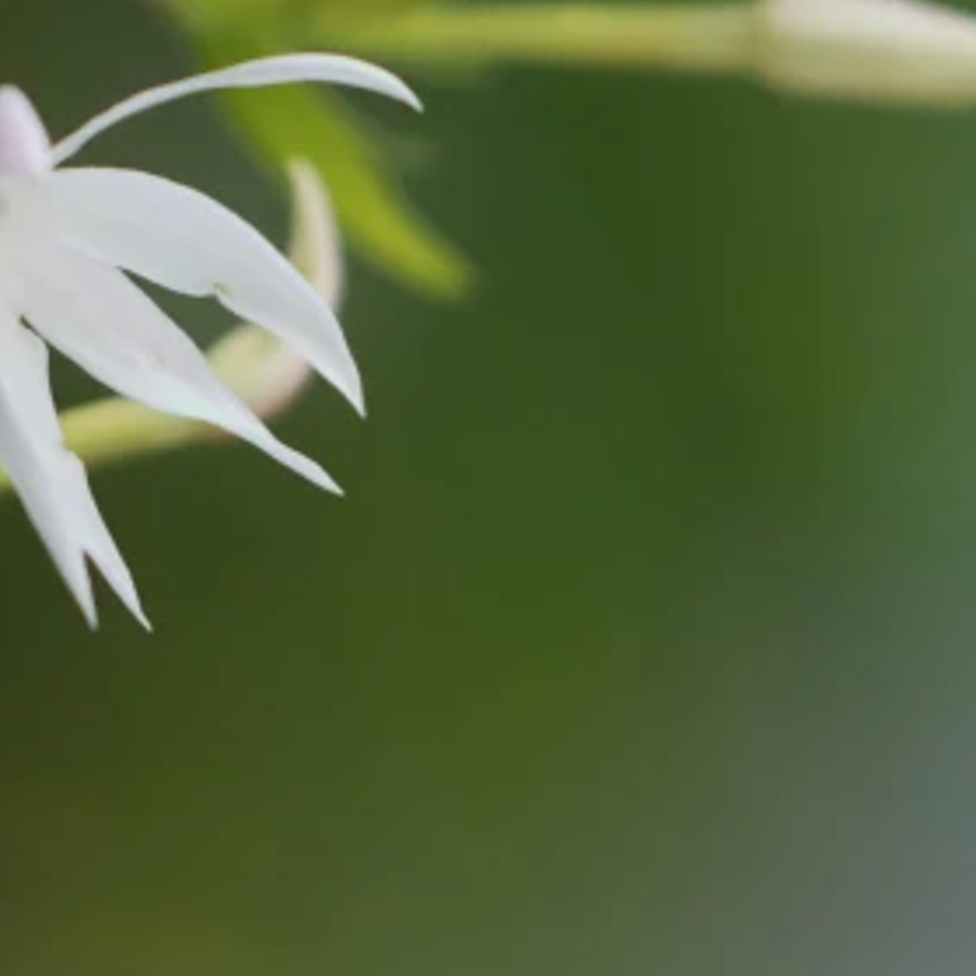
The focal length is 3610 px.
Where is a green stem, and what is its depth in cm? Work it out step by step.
Location: (568, 36)
Edges: (344, 33), (753, 36)
Span in pixels = sqrt((753 - 344)^2 + (36 - 33)^2) = 409 px
Physical span ≈ 1.9 cm
Distance = focal length * physical span / span in pixels = 3610 * 1.9 / 409 = 16.8 cm
